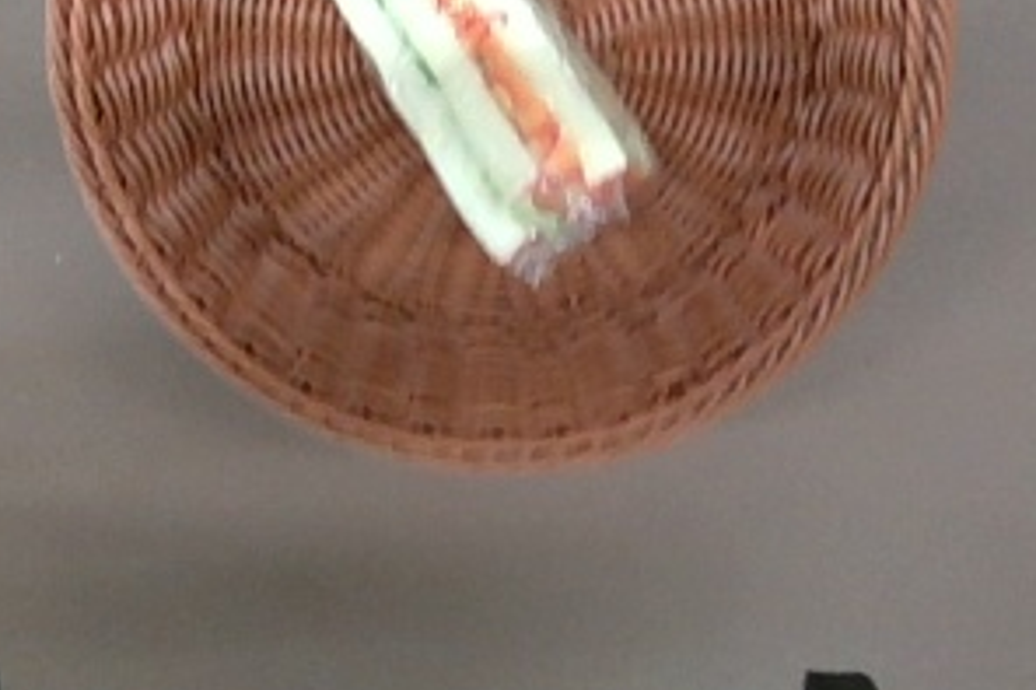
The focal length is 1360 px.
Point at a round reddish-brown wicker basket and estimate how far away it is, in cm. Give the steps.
Location: (173, 222)
Edge pixels: (47, 15), (953, 15)
Span in the image = 953 - 47 = 906 px
True span ≈ 28.9 cm
Distance from the camera = focal length * true span / span in the image = 1360 * 28.9 / 906 = 43.4 cm
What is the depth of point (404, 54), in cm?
40.7
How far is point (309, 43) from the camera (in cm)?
48.0
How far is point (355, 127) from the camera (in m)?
0.489
